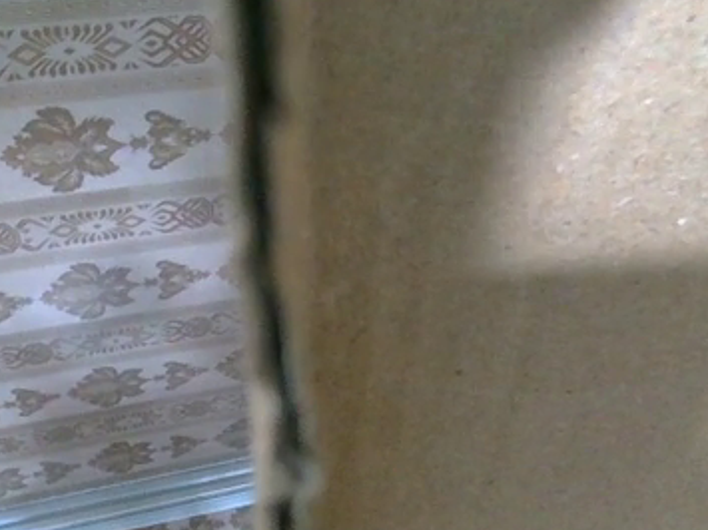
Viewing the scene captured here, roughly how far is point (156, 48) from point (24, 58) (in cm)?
7.2

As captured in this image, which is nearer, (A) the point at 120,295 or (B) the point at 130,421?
(A) the point at 120,295

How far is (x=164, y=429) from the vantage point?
781mm

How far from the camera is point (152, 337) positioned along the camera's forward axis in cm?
65.1

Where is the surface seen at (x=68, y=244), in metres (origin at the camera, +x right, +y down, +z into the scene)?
(-0.201, -0.015, 0.535)

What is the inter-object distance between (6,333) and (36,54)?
0.841 feet

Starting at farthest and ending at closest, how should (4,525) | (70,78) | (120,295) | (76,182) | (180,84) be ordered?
(4,525) → (120,295) → (76,182) → (180,84) → (70,78)

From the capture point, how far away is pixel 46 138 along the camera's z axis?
462 mm

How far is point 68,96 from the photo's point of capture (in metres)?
0.445

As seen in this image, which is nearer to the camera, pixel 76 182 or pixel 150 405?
pixel 76 182

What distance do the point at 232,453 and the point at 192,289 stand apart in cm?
31.6

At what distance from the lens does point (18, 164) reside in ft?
1.539

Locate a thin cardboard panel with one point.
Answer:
[565,258]

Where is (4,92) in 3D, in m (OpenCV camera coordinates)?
(-0.197, -0.097, 0.429)

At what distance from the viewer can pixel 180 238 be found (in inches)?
22.33

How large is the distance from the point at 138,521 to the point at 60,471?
112 millimetres

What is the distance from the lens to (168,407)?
0.747m

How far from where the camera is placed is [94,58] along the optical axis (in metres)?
0.433
